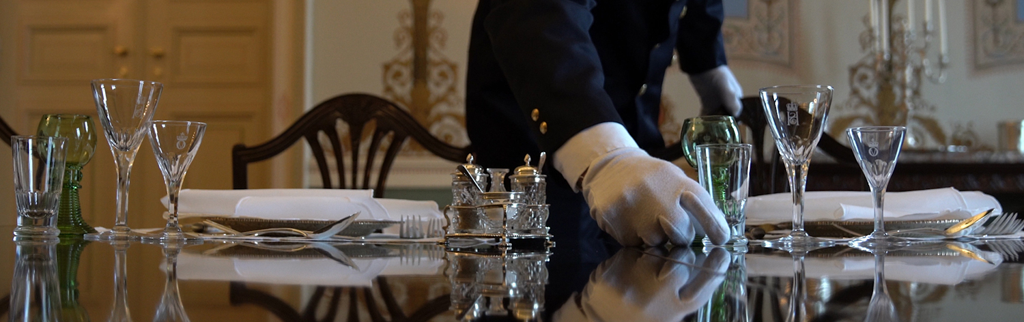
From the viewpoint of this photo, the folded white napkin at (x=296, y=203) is 1.44 m away.
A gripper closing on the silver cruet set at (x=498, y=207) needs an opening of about 0.12 m.
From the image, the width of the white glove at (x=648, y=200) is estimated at 0.10 m.
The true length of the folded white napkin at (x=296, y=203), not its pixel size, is 0.38 m.
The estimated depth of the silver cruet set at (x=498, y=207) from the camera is 1.17 m.
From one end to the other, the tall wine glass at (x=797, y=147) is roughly 0.19 m.
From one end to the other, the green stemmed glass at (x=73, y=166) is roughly 0.16 m.
